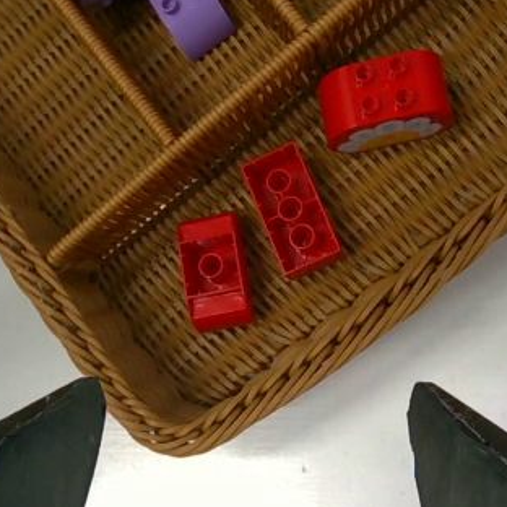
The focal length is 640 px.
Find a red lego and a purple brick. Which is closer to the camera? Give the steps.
Red lego: pixel (384, 101), depth ≈ 30.5 cm
Purple brick: pixel (186, 4), depth ≈ 34.8 cm
Depths: 30.5 < 34.8
Answer: red lego
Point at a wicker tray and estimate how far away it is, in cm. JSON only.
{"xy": [77, 130], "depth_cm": 37.7}
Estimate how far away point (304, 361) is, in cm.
29.9
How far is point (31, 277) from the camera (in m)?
0.321
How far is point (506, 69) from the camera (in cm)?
33.3
